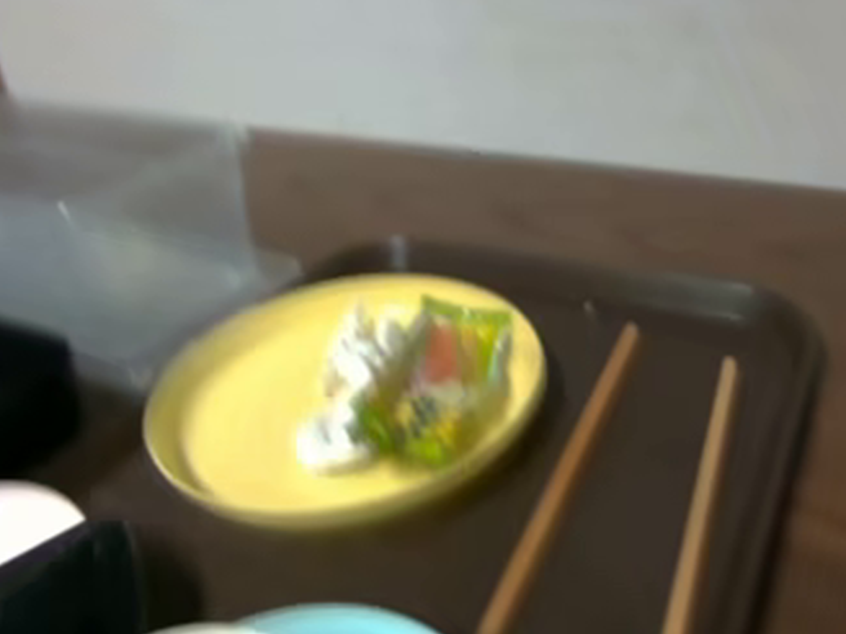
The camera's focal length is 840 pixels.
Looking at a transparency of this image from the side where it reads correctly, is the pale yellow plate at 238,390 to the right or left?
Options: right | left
left
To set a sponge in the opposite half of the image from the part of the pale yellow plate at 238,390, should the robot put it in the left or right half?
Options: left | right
right
